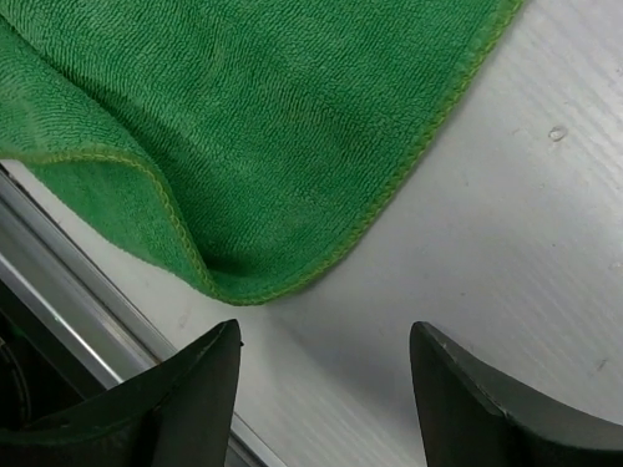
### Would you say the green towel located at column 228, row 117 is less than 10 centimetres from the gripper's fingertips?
Yes

